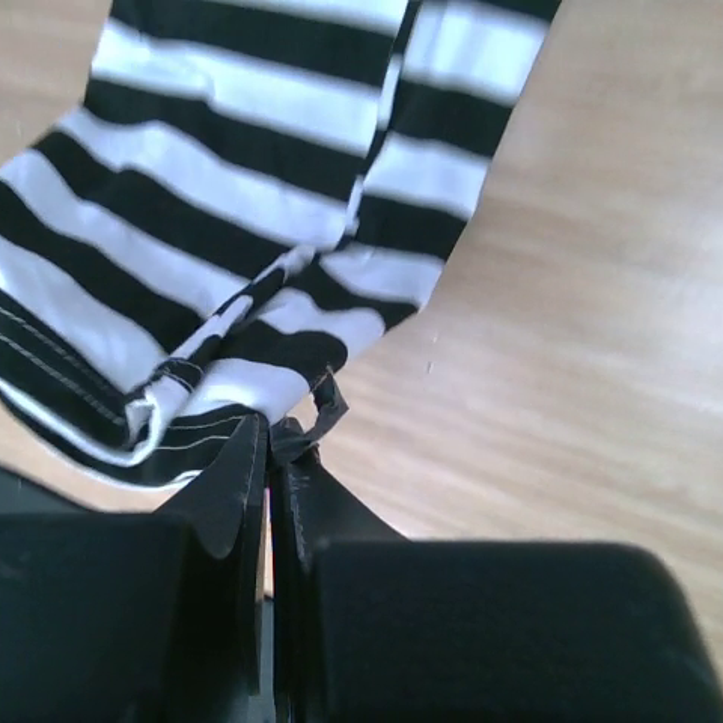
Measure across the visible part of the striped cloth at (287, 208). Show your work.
True span: about 15.4 cm
Edges: (97, 53), (414, 312)
Span in the image = sqrt((414 - 97)^2 + (312 - 53)^2) = 409 px
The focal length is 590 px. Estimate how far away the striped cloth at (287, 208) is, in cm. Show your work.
Depth = focal length * true span / span in the image = 590 * 15.4 / 409 = 22.2 cm
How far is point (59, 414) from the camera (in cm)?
16.1
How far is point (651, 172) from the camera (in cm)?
17.4
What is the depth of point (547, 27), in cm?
17.1
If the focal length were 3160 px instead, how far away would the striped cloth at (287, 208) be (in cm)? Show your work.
Depth = focal length * true span / span in the image = 3160 * 15.4 / 409 = 119.0 cm
